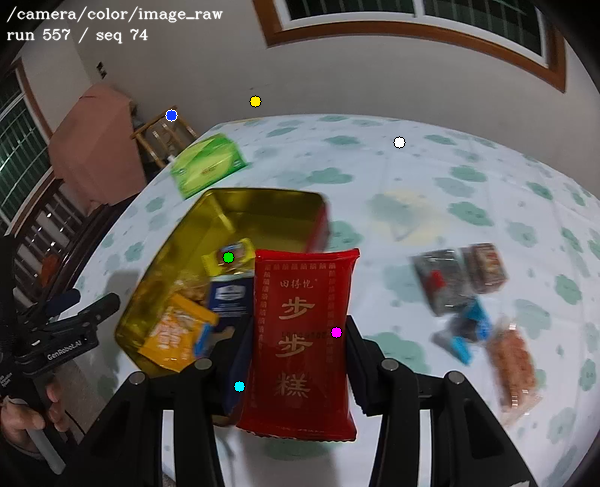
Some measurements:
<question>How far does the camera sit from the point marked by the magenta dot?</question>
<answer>0.101 metres.</answer>
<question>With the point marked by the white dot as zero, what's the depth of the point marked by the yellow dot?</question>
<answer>0.768 metres.</answer>
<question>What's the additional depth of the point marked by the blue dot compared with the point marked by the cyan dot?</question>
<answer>1.177 metres.</answer>
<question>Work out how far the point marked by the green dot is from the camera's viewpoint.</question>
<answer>0.249 metres.</answer>
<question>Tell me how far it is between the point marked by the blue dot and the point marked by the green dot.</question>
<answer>1.671 metres.</answer>
